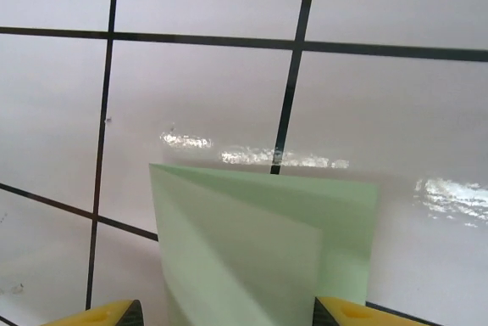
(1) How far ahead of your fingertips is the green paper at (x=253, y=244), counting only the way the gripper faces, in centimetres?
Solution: about 6.1 centimetres
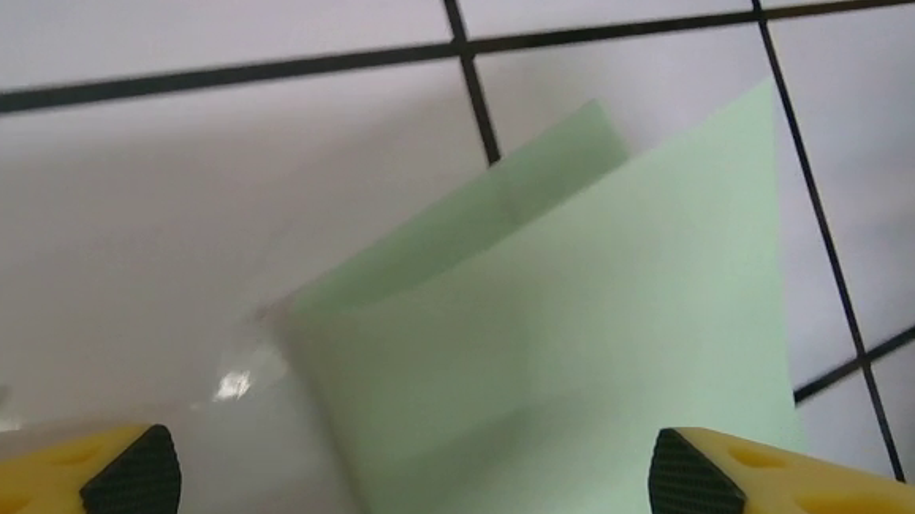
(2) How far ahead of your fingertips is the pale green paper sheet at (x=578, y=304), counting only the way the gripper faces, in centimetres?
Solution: about 4.5 centimetres
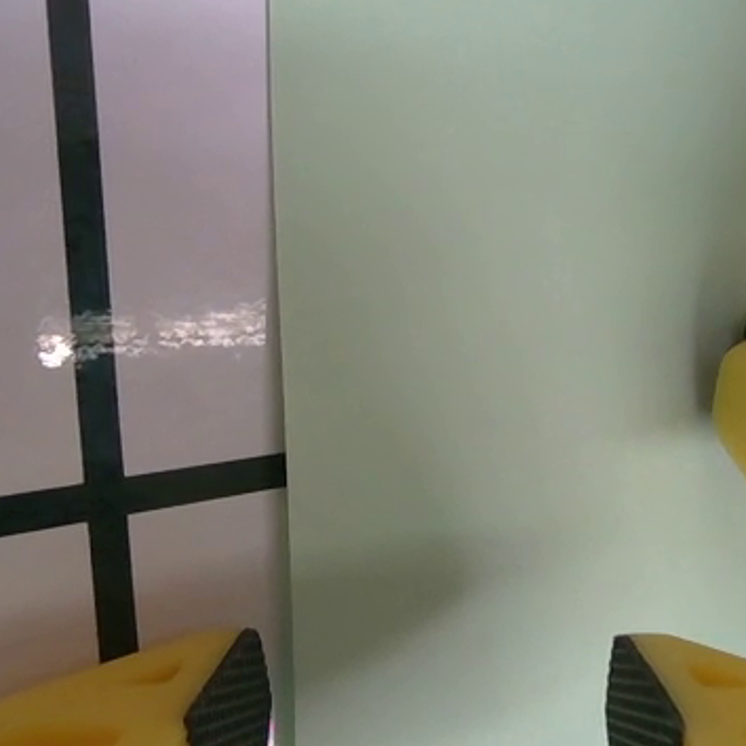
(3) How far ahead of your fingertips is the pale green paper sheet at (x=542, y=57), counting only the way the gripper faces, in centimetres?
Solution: about 5.0 centimetres
